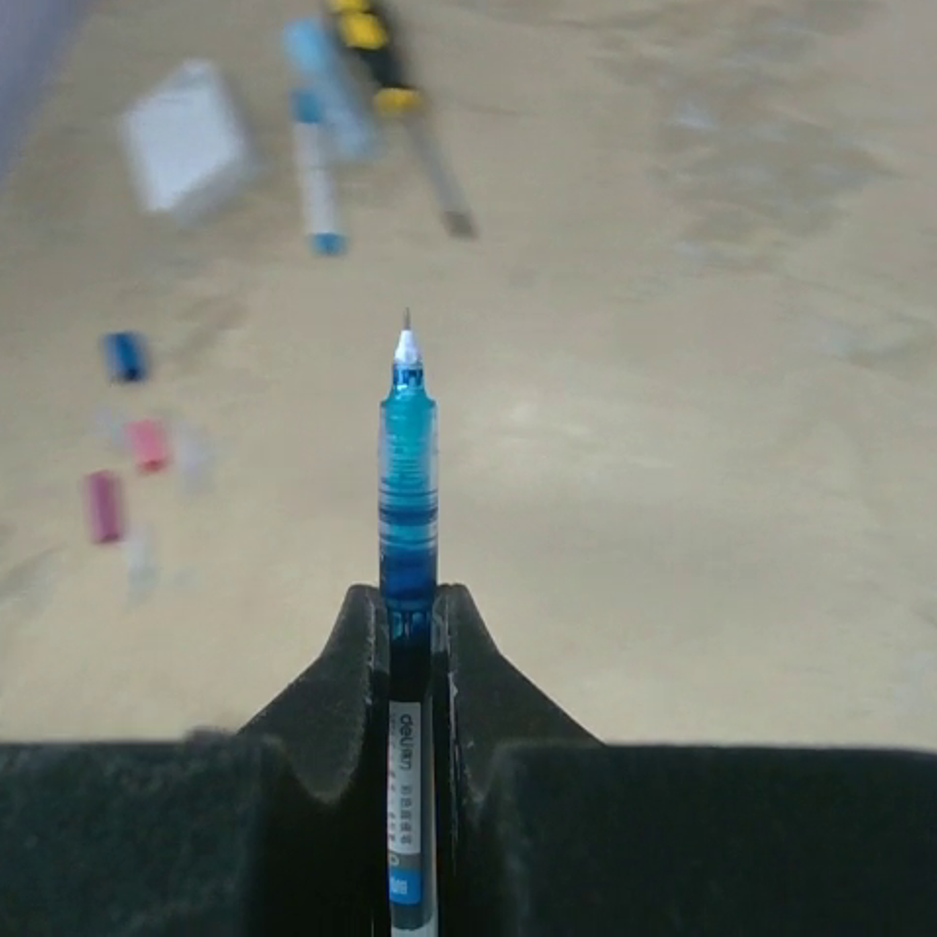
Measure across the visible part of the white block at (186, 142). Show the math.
Physical size ≈ 7.9 cm
Opposite edges: (131, 169), (240, 117)
Apparent size = √((240 - 131)² + (169 - 117)²) = 121 px
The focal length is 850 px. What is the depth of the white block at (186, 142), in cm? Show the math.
Depth = focal length × physical size / apparent size = 850 × 7.9 / 121 = 55.5 cm
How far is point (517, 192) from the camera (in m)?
0.434
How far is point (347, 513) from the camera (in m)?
0.415
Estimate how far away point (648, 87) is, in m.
0.420
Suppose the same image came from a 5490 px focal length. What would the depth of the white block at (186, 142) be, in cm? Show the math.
Depth = focal length × physical size / apparent size = 5490 × 7.9 / 121 = 358.4 cm
